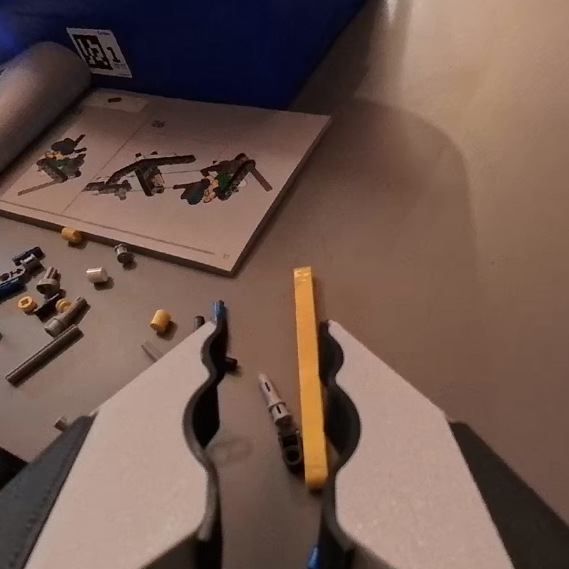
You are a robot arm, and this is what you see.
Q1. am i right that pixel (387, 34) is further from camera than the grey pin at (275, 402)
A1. Yes

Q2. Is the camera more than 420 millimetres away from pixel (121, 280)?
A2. No

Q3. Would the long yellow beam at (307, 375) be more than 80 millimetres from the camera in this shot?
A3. Yes

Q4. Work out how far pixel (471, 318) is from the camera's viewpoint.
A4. 197 millimetres

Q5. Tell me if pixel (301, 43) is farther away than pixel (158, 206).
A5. Yes

